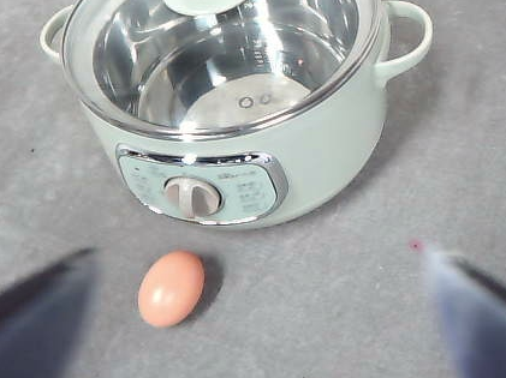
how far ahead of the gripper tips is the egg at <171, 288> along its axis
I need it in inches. 8.3 inches along the approach axis.
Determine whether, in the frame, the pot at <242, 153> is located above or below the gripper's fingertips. The pot at <242, 153> appears above the gripper's fingertips in the frame.
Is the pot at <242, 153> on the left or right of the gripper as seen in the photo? That's left.
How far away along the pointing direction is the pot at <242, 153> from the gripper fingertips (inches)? 8.2 inches along the approach axis.
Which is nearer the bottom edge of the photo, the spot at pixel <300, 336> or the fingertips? The spot at pixel <300, 336> is closer to the bottom edge than the fingertips.
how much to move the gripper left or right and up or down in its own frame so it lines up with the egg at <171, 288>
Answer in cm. To line the gripper up with the egg at <171, 288> in its own frame, it should move 7.3 centimetres to the left and 15.5 centimetres down.
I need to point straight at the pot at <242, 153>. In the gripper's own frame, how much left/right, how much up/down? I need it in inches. Move 0.8 inches to the left and 2.0 inches down.
